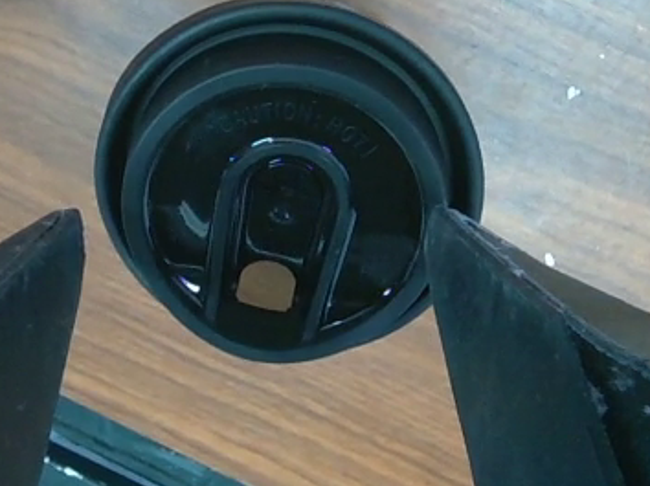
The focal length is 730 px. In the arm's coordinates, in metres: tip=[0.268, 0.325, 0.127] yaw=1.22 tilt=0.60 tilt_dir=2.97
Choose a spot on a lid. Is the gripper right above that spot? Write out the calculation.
Lid: at (287, 206)
Spot straight below the gripper: (257, 209)
Error right in the picture ≈ 0.007 m
Error up in the picture ≈ 0.001 m
Picture right, in the arm's axes = (cos(yaw), sin(yaw)) = (cos(1.22), sin(1.22)) = (0.344, 0.939)
Picture up, in the arm's axes = (-sin(yaw), cos(yaw)) = (-0.939, 0.344)
Move = error right × picture right + error up × picture up = 0.007 × (0.344, 0.939) + 0.001 × (-0.939, 0.344) = (0.001, 0.007) m
Goal = tip + move = (0.268, 0.325) + (0.001, 0.007) = (0.269, 0.332) m
Distance to move = √(0.001² + 0.007²) = 0.007 m
Lined up (within 0.02 m)? 0.007 < 0.02, so yes
